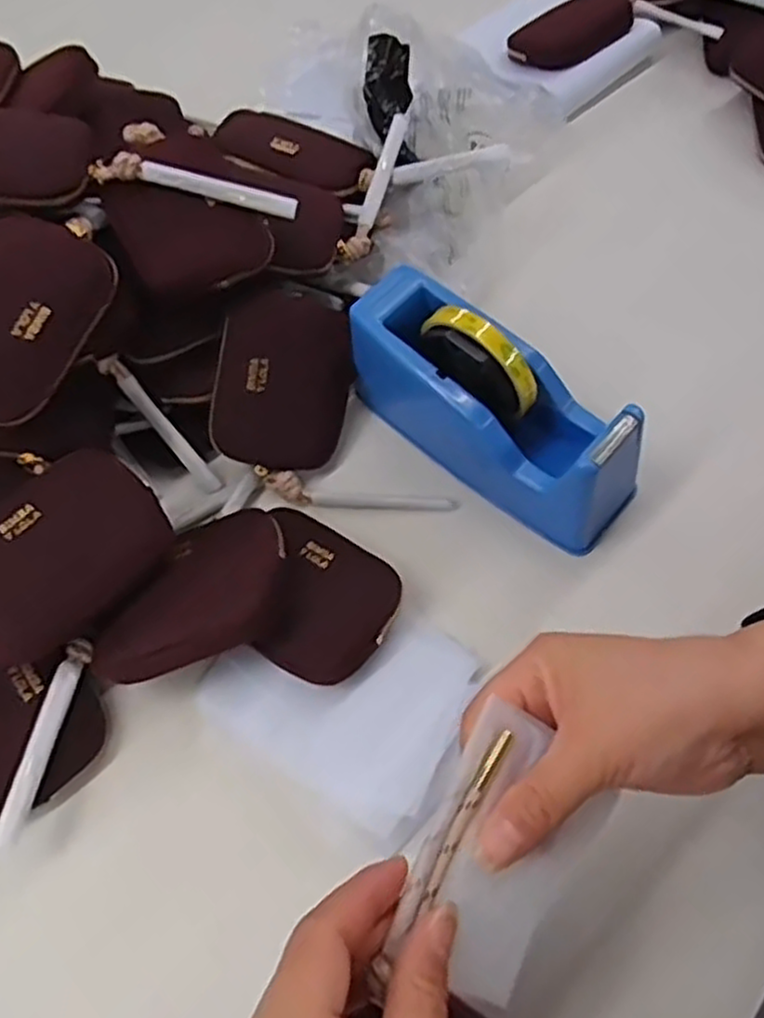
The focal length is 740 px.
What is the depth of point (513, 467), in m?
0.44
